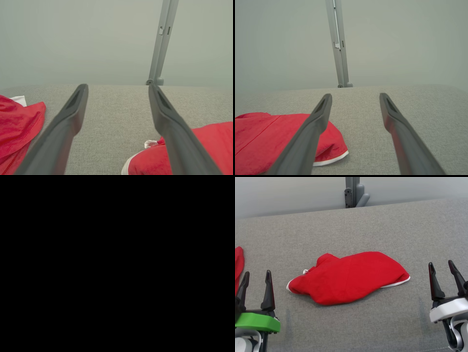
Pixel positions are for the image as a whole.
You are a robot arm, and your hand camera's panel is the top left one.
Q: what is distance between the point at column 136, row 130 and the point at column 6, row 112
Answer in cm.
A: About 23.4 cm.
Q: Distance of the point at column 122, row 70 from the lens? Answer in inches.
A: About 29.2 in.
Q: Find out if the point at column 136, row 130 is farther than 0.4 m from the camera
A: Nope.
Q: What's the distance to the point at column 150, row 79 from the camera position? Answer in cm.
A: About 78.1 cm.
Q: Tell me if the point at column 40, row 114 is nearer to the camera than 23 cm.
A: Nope.
